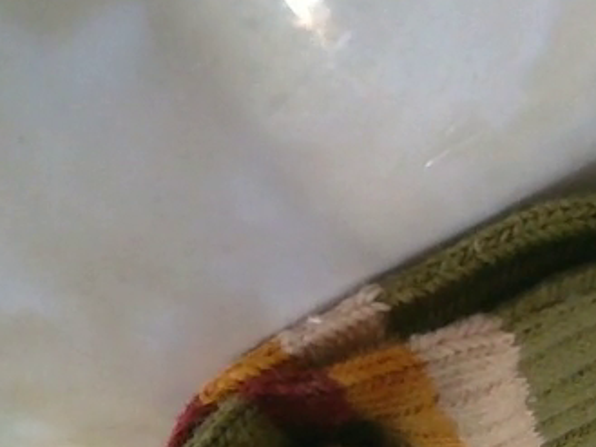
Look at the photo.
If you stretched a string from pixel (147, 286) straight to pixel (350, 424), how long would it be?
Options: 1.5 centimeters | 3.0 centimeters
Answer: 3.0 centimeters
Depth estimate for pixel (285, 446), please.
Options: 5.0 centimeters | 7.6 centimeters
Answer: 7.6 centimeters
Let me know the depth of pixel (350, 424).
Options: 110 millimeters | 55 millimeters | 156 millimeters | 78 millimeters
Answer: 78 millimeters
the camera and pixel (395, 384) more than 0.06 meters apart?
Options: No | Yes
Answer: Yes
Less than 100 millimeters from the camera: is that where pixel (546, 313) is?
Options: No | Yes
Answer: Yes
